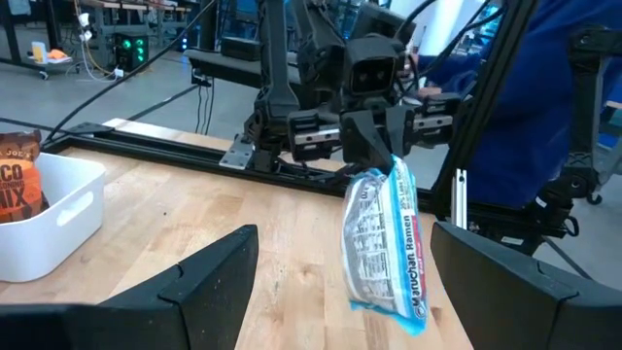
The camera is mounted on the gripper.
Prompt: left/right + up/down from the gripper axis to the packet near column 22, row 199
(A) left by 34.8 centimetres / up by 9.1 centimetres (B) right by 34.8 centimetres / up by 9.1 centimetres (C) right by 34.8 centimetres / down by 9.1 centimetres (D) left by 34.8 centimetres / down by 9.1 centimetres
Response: D

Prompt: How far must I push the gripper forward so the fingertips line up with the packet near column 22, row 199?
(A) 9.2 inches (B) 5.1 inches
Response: A

